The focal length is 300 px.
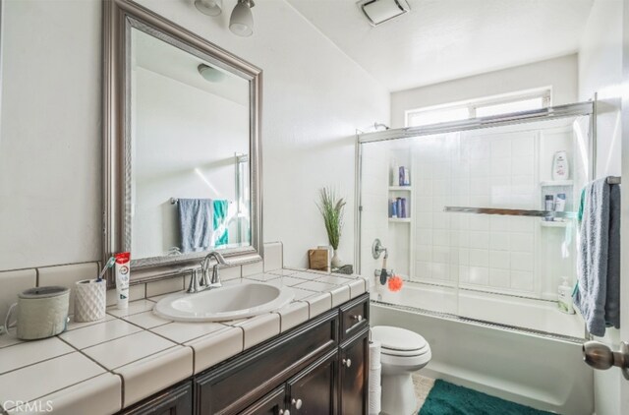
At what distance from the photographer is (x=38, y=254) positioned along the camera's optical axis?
2.91ft

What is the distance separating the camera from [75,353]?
68cm

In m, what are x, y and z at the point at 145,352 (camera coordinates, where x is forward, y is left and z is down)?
(0.69, 0.38, 0.33)

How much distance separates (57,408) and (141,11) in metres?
1.24

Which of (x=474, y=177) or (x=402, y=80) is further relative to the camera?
(x=402, y=80)

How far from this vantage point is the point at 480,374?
2104mm

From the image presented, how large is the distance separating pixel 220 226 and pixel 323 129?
1.13m

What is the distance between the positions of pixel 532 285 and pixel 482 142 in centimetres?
119

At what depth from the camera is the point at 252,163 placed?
5.14 feet

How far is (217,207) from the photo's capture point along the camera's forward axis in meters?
1.43

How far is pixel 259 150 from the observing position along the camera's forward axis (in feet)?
5.28

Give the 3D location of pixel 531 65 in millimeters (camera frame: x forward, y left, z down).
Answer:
(2633, -1897, -1243)

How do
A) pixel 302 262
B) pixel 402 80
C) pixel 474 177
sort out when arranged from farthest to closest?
pixel 402 80, pixel 474 177, pixel 302 262

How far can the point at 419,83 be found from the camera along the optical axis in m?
3.06

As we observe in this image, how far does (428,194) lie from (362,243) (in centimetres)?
75

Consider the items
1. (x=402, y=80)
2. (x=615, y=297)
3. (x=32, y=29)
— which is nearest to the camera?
(x=32, y=29)

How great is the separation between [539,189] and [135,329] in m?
2.66

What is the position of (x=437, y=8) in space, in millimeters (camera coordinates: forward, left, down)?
(1906, -782, -1261)

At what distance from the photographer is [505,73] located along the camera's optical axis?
108 inches

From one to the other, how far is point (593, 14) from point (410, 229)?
1.89 meters

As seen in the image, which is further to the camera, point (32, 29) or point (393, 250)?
point (393, 250)

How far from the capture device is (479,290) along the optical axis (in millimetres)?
2525

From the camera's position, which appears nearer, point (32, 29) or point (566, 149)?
point (32, 29)
